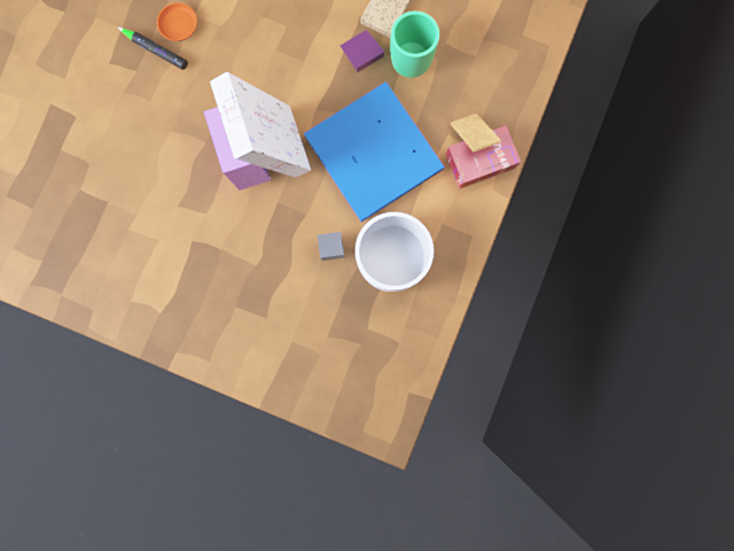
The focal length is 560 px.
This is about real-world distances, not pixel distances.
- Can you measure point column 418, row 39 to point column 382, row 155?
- approx. 186mm
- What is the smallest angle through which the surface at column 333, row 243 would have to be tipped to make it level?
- approx. 0 degrees
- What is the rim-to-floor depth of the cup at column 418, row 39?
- approx. 69mm
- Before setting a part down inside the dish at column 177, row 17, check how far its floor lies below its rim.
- approx. 8mm
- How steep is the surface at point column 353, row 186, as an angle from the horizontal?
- approx. 0 degrees
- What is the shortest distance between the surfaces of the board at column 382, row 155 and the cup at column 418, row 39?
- approx. 26mm
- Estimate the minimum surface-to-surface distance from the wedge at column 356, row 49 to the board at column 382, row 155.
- approx. 40mm
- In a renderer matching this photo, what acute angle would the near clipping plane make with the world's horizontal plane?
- approx. 6 degrees
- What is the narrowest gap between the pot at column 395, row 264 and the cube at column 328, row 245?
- approx. 18mm
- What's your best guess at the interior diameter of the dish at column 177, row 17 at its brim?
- approx. 56mm
